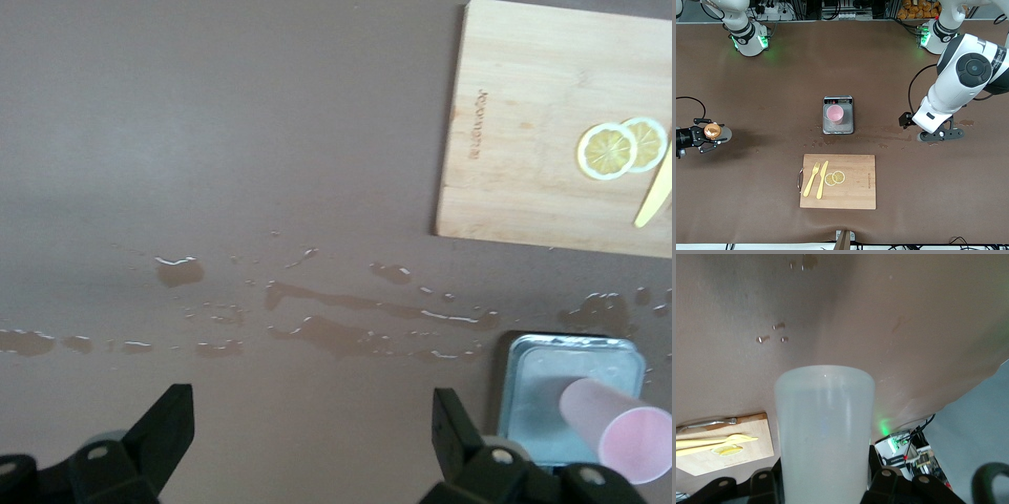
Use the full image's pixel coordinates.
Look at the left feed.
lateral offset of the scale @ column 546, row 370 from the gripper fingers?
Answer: Roughly 0.238 meters to the right for the scale @ column 546, row 370.
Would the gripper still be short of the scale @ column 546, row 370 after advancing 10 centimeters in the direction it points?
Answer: Yes
